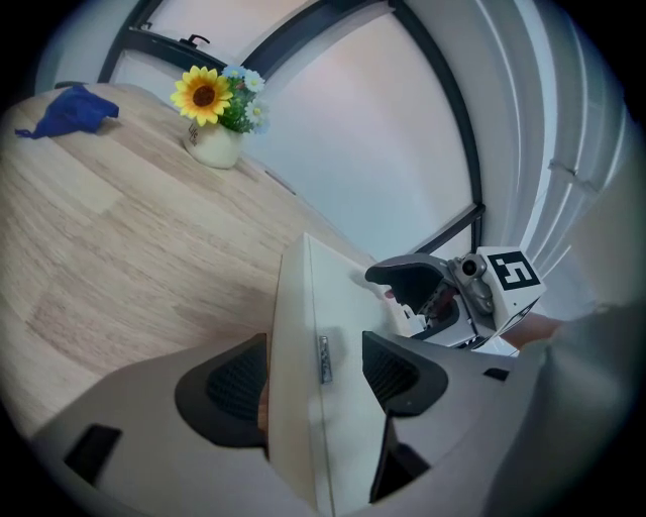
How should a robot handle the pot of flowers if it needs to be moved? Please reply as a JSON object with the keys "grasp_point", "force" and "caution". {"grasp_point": "the sides of the pale pot", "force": "gentle but secure", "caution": "Keep the pot upright and avoid squeezing the petals or leaves."}
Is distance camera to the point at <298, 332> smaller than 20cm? Yes
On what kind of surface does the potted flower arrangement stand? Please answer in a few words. A light wood-grain tabletop.
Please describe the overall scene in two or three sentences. A gripper with dark textured pads is positioned around a white, box-like object at a light wooden table. A small pot of yellow, white and blue flowers and a crumpled blue cloth-like item rest on the table, near a dark-framed window and pale curtains. A second gripper device bearing a black-and-white square marker is visible on the right.
